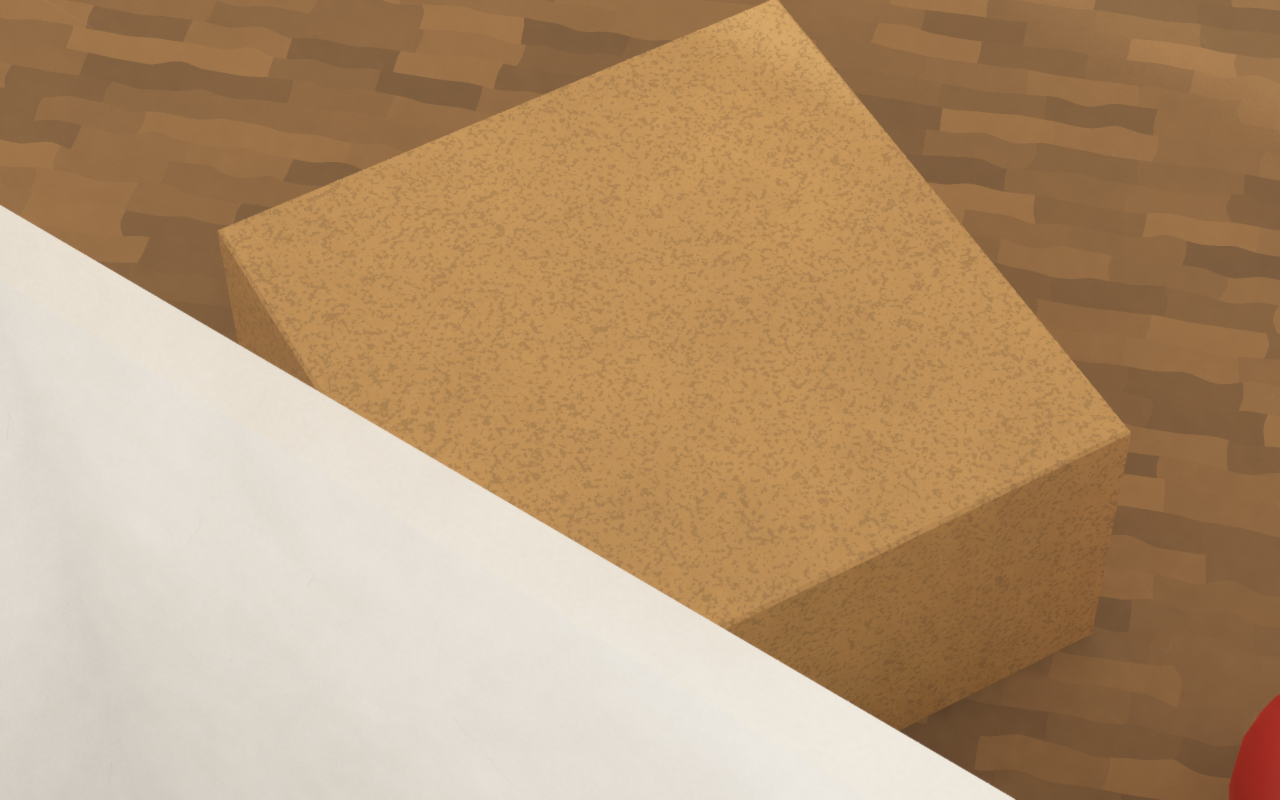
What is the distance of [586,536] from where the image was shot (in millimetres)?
630

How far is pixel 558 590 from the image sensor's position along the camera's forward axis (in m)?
0.45

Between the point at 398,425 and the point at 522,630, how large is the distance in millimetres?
189

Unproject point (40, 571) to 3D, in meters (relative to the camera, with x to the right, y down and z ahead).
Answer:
(-0.107, 0.031, 0.549)

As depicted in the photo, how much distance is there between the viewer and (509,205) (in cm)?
68.3

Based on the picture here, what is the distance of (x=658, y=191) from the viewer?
2.248 ft

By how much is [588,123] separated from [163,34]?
6.91 inches

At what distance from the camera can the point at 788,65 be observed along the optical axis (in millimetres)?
708

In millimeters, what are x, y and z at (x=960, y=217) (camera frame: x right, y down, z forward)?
(81, -46, 784)

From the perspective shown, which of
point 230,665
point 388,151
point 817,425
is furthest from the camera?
point 388,151

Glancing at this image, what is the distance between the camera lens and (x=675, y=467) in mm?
640

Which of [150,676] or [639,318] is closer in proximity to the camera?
[150,676]

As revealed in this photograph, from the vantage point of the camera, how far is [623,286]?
0.67 meters

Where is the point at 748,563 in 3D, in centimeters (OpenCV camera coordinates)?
(2.2, 3.3, 62.6)

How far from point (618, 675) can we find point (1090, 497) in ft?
0.74

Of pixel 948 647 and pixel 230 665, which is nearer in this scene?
pixel 230 665

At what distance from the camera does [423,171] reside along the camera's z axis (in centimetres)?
69.0

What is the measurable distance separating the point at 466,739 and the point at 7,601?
9.5 cm

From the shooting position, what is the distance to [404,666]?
49.9cm

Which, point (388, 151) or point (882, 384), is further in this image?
point (388, 151)

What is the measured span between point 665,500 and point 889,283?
7.5cm

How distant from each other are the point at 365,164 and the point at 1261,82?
0.23m

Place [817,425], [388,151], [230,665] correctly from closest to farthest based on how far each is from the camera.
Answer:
[230,665]
[817,425]
[388,151]
